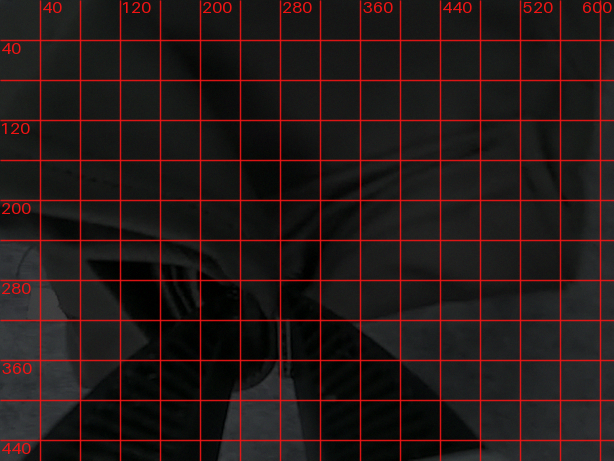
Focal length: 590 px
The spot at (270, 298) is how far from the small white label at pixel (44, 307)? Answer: 15.3 centimeters
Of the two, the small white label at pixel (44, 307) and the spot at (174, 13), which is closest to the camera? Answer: The spot at (174, 13)
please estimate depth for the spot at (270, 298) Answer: 12.9 centimeters
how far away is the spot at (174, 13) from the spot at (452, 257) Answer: 13.1 centimeters
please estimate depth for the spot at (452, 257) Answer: 21.8 centimeters
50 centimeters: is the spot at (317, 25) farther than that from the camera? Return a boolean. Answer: False
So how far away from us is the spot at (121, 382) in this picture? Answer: 9.5 centimeters
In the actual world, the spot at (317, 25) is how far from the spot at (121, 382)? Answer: 14.4 centimeters
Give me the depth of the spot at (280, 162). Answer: 20.8 centimeters
